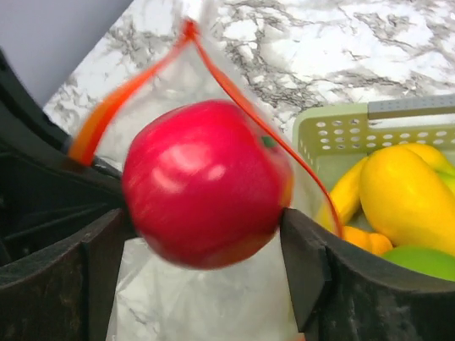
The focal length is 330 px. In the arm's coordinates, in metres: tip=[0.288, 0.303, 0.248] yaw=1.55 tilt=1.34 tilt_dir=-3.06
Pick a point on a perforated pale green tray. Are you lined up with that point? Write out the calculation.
Perforated pale green tray: pixel (333, 134)
Spot straight below the gripper: (296, 278)
Error right in the image ≈ 0.061 m
Error up in the image ≈ 0.126 m
Image right, in the arm's axes = (cos(yaw), sin(yaw)) = (cos(1.55), sin(1.55)) = (0.021, 1.000)
Image up, in the arm's axes = (-sin(yaw), cos(yaw)) = (-1.000, 0.021)
Move = error right · image right + error up · image up = 0.061 · (0.021, 1.000) + 0.126 · (-1.000, 0.021) = (-0.125, 0.064) m
Target = tip + move = (0.288, 0.303) + (-0.125, 0.064) = (0.163, 0.367) m
Distance to move = √((-0.125)² + 0.064²) = 0.140 m
Lined up (within 0.02 m)? 0.140 ≥ 0.02, so no
